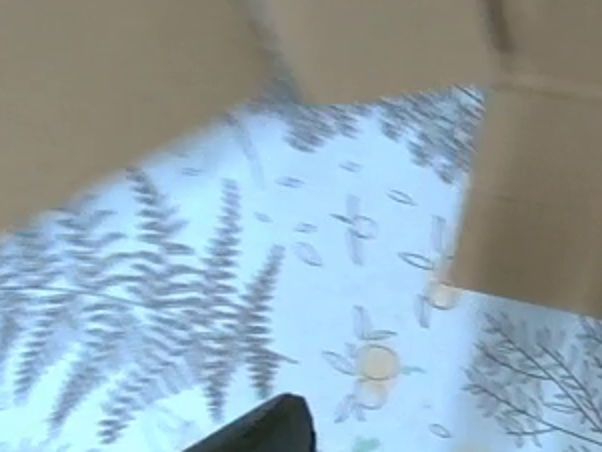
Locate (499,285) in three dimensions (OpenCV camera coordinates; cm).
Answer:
(5.7, 1.7, 24.7)

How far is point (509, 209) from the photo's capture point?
24.4cm

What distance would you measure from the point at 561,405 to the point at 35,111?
15.9cm

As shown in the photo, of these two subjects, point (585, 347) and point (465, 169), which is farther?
point (465, 169)

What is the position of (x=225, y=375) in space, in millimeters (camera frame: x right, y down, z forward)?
(-23, 49, 292)

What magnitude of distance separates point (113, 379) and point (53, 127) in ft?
0.327

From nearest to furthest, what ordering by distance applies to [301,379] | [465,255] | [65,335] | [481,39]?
1. [481,39]
2. [465,255]
3. [301,379]
4. [65,335]

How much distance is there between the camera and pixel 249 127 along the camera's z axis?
0.964 ft

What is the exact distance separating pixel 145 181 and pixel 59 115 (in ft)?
0.221

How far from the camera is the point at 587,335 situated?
23.3 centimetres

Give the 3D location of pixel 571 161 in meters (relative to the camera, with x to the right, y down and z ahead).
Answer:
(0.073, -0.018, 0.230)

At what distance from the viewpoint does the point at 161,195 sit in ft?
1.014

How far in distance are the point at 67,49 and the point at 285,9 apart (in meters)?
0.053

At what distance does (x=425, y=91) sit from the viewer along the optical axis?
0.233 meters

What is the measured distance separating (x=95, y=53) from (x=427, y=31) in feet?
0.268

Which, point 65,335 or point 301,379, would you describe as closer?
point 301,379

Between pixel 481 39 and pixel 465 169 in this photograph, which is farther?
pixel 465 169

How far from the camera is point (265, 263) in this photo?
28.7 centimetres

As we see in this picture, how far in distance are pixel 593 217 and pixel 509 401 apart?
5.9 cm

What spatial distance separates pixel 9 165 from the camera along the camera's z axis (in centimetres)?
25.7

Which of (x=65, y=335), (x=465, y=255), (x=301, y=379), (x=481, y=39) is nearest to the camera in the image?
(x=481, y=39)

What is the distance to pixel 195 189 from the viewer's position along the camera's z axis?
0.302 meters

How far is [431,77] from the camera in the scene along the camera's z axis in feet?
0.755
